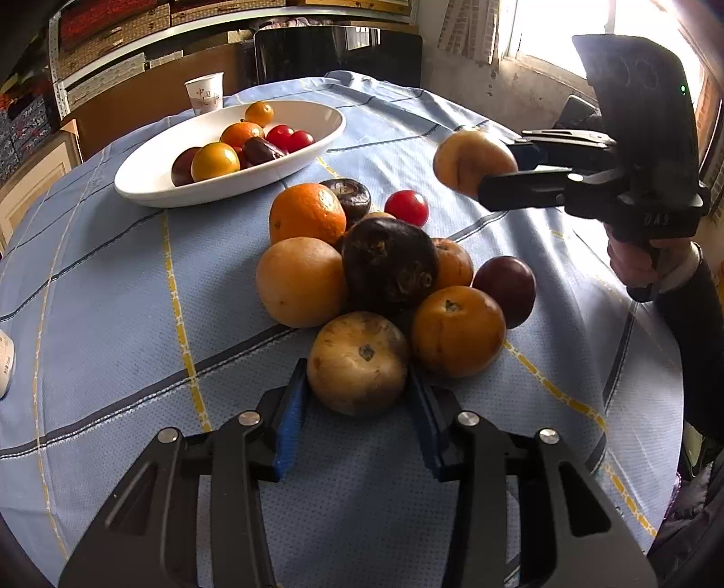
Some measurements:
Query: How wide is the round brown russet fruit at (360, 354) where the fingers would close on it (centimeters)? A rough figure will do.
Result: 4 cm
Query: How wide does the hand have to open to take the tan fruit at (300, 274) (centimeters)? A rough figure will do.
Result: 4 cm
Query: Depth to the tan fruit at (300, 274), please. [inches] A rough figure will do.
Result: 5 in
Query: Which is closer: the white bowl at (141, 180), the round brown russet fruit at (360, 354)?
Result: the round brown russet fruit
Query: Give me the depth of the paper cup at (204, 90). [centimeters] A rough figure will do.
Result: 32 cm
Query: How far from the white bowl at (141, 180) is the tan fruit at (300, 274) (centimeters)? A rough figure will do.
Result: 25 cm
